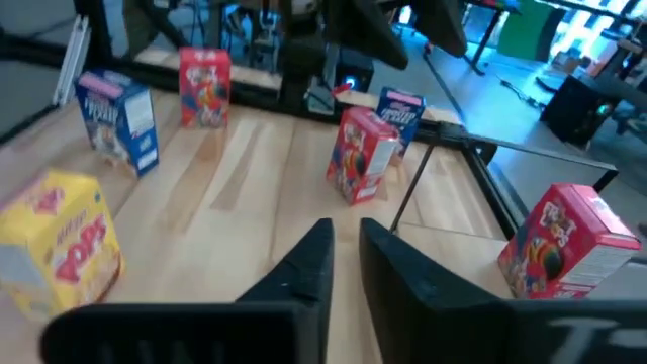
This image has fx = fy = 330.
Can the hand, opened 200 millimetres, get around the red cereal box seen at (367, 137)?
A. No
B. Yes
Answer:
B
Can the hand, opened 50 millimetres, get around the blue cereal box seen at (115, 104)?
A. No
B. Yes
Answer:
A
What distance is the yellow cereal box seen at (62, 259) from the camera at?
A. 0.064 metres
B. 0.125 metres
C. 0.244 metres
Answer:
C
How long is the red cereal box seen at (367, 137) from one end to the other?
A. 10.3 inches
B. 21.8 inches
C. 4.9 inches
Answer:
C
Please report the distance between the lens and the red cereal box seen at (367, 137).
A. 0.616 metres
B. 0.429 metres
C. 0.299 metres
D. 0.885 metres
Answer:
B
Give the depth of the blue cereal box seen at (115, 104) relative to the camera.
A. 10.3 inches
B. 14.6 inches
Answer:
B
